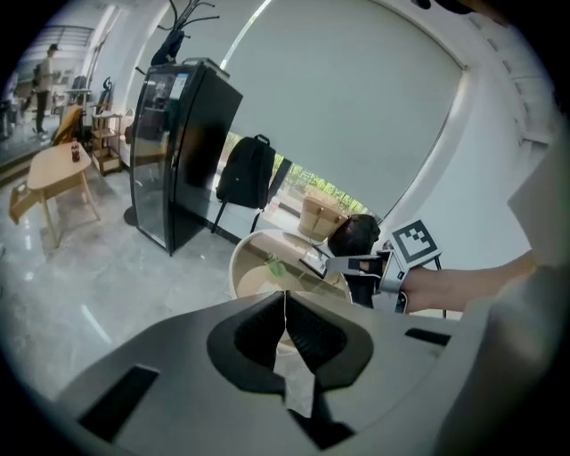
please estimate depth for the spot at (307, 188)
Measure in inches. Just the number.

46.2

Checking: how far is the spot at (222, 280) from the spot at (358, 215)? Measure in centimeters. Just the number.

108.3

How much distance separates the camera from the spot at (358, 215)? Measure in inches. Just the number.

36.4

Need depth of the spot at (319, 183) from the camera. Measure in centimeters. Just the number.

112.5

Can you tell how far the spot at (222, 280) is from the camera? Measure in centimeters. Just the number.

84.0

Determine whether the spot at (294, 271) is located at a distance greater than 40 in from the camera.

no

